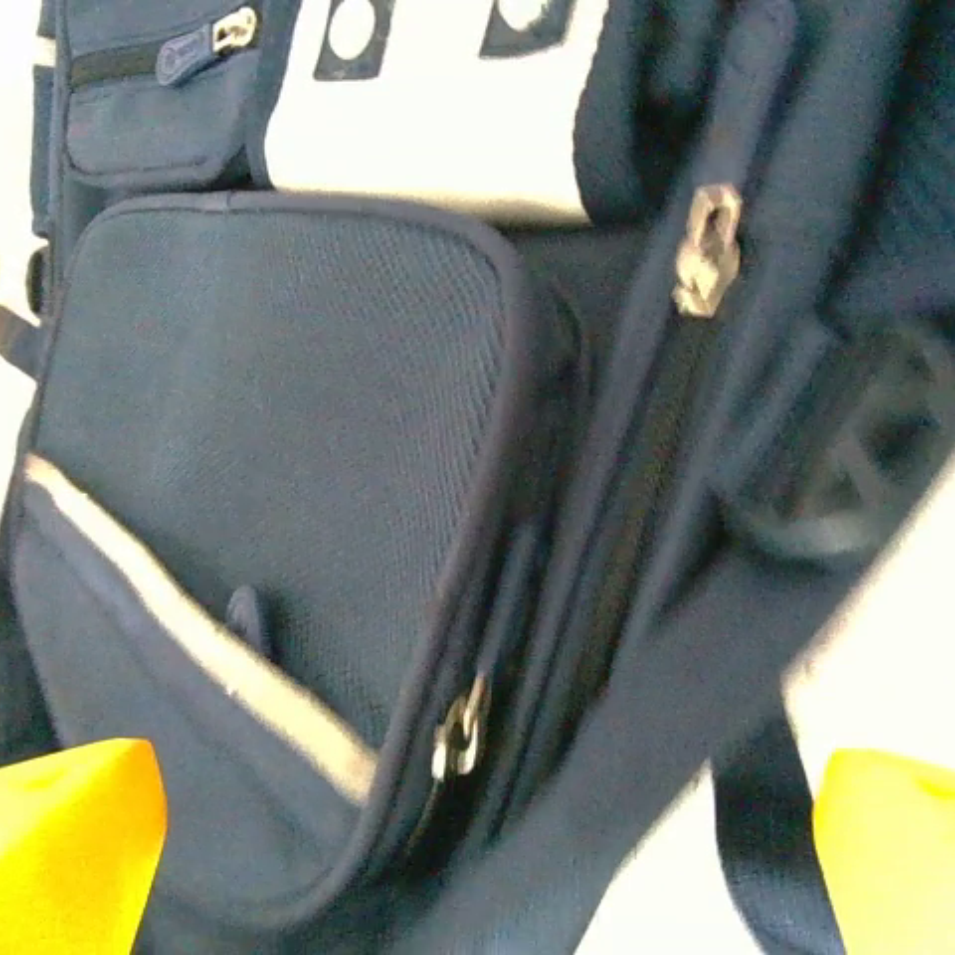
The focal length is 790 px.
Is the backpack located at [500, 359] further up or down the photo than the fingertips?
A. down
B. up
B.
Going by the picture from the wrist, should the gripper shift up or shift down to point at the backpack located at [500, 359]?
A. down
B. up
B.
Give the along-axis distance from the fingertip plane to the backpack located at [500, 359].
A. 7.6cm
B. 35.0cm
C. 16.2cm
A.
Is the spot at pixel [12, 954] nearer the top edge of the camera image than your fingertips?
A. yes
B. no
B.
